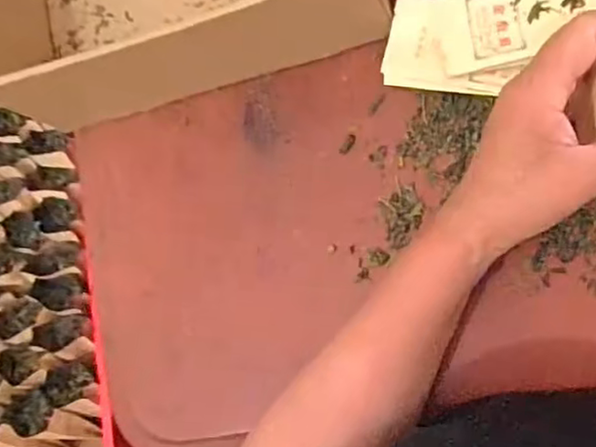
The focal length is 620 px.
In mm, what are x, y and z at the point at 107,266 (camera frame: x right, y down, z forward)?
(-135, 35, 491)

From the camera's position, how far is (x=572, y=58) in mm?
296

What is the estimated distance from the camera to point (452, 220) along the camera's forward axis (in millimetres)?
337

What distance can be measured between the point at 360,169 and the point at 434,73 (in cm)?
7.9

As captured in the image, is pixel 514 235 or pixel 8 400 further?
pixel 8 400

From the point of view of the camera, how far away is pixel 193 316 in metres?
0.462

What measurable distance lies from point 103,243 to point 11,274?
0.143m

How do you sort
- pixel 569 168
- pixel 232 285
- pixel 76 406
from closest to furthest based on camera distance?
pixel 569 168, pixel 232 285, pixel 76 406

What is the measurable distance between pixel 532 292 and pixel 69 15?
1.310 ft

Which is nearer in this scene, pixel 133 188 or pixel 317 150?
pixel 317 150

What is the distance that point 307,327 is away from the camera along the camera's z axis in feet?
1.402

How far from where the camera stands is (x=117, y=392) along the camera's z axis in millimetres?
483

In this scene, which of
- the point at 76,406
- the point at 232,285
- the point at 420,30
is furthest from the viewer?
the point at 76,406

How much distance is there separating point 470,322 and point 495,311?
1.8 cm

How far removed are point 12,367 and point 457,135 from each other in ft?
1.401

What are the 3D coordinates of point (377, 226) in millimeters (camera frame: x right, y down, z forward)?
(56, 3, 422)

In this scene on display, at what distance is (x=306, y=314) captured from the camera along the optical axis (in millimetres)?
430

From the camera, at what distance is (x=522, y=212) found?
1.037ft

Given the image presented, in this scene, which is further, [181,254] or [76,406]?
[76,406]

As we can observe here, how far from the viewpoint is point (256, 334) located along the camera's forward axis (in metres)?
0.444

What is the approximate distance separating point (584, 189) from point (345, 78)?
191 millimetres

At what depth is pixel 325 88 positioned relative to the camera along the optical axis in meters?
0.445

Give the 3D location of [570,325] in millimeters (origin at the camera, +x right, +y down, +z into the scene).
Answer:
(175, 64, 369)
